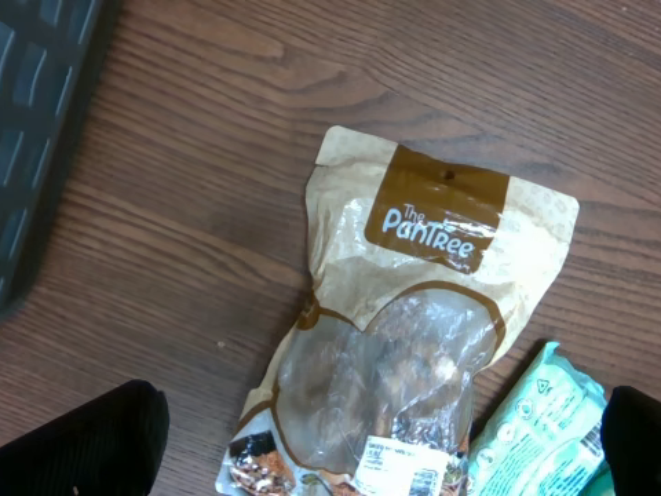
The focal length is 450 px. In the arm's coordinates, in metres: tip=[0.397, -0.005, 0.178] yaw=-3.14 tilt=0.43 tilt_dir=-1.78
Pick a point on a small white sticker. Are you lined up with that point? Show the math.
Small white sticker: at (398, 462)
Where the gripper would land: (350, 301)
Error right in the picture ≈ 0.028 m
Error up in the picture ≈ -0.090 m
Picture right, in the arm's axes = (cos(yaw), sin(yaw)) = (cos(-3.14), sin(-3.14)) = (-1.000, -0.002)
Picture up, in the arm's axes = (-sin(yaw), cos(yaw)) = (0.002, -1.000)
Move = error right × picture right + error up × picture up = 0.028 × (-1.000, -0.002) + (-0.090) × (0.002, -1.000) = (-0.028, 0.090) m
New position = tip + move = (0.397, -0.005) + (-0.028, 0.090) = (0.369, 0.085) m
Length of the move = √((-0.028)² + 0.090²) = 0.094 m
Lined up (within 0.02 m)? 0.094 ≥ 0.02, so no
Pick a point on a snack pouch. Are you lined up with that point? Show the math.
Snack pouch: at (411, 310)
Where the gripper would land: (350, 301)
Error right in the picture ≈ 0.033 m
Error up in the picture ≈ -0.005 m
Picture right, in the arm's axes = (cos(yaw), sin(yaw)) = (cos(-3.14), sin(-3.14)) = (-1.000, -0.002)
Picture up, in the arm's axes = (-sin(yaw), cos(yaw)) = (0.002, -1.000)
Move = error right × picture right + error up × picture up = 0.033 × (-1.000, -0.002) + (-0.005) × (0.002, -1.000) = (-0.033, 0.005) m
New position = tip + move = (0.397, -0.005) + (-0.033, 0.005) = (0.364, 0.000) m
Length of the move = √((-0.033)² + 0.005²) = 0.033 m
Lined up (within 0.02 m)? 0.033 ≥ 0.02, so no
